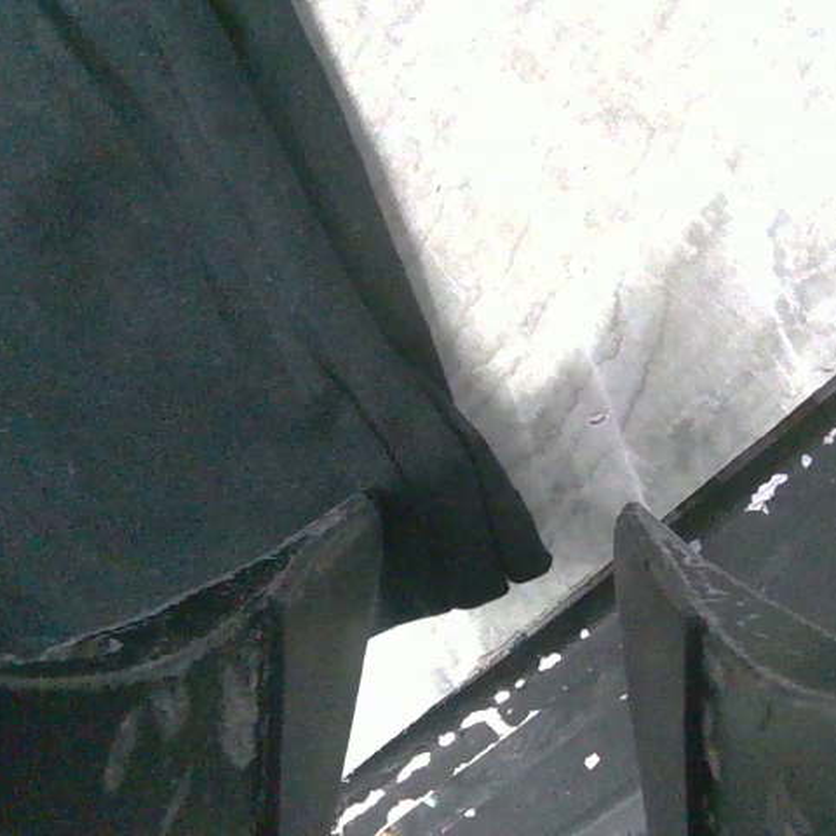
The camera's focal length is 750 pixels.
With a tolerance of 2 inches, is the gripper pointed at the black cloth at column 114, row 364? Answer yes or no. No.
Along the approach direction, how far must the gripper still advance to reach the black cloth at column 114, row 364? 1.5 centimetres.
